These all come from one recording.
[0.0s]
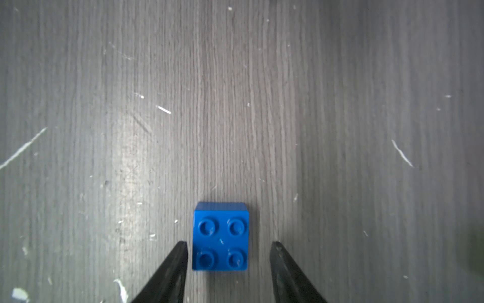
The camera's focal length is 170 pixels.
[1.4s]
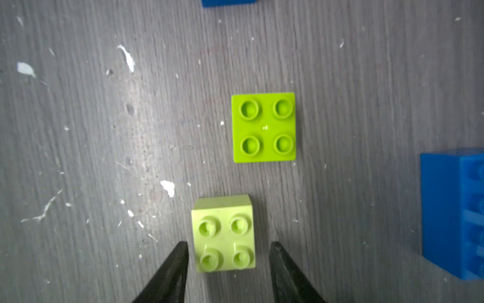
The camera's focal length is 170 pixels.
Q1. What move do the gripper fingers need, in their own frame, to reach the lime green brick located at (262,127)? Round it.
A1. 1 cm right; 6 cm up; 2 cm forward

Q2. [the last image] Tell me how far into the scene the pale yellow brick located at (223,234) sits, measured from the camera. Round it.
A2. Around 9 cm

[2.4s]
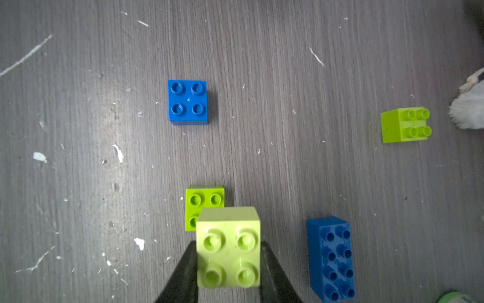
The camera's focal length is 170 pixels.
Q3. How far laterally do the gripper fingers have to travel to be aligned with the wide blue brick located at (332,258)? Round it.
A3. 9 cm right

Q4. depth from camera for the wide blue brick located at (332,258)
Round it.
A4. Around 15 cm

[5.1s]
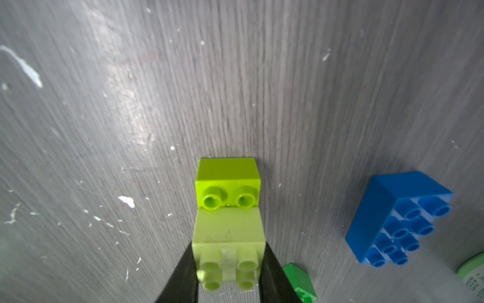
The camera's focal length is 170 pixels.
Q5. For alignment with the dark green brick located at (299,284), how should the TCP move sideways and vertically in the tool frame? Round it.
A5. 5 cm right; 7 cm down

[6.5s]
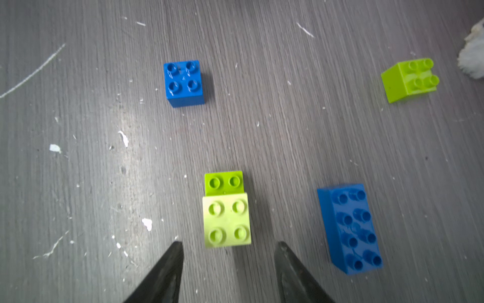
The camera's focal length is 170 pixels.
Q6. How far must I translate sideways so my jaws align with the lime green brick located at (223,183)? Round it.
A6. 1 cm left

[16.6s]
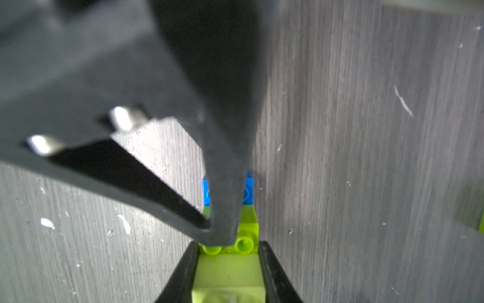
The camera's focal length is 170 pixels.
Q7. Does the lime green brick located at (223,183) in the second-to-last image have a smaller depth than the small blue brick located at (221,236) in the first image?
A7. No

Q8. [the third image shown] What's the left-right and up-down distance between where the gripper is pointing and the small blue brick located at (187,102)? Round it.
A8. 4 cm left; 6 cm up

